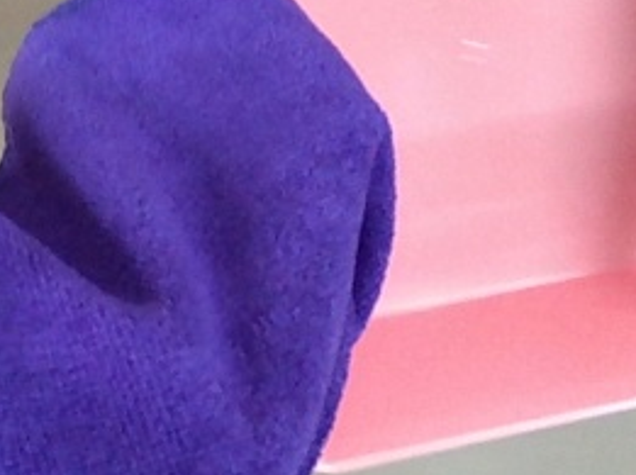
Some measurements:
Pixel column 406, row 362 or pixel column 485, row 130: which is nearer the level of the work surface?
pixel column 485, row 130
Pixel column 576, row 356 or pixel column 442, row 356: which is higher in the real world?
pixel column 576, row 356
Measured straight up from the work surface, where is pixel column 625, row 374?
0.084 m
